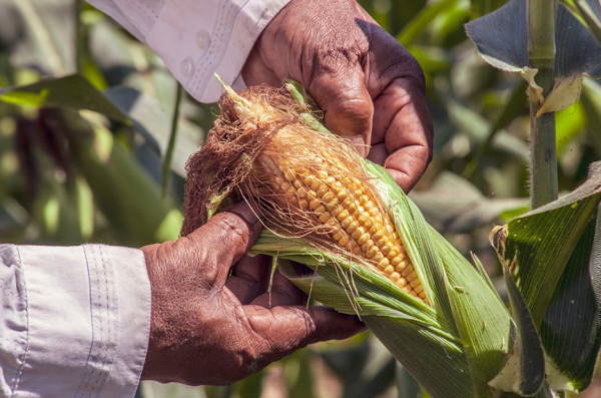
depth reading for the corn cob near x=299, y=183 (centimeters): 65.7
